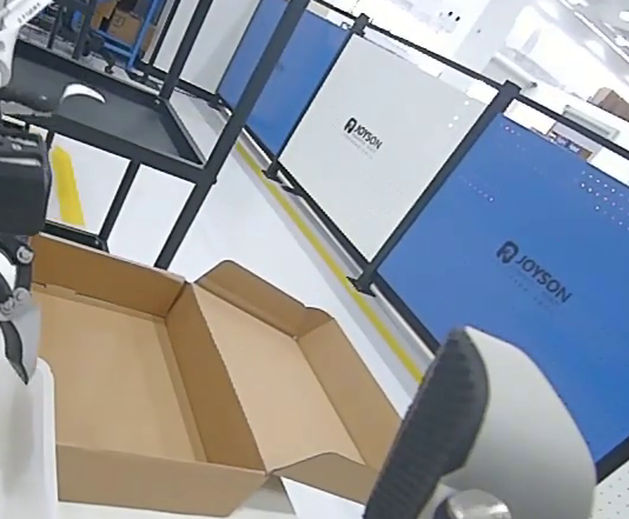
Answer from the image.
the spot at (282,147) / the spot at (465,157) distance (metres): 1.08
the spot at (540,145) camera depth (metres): 2.46
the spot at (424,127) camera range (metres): 2.69
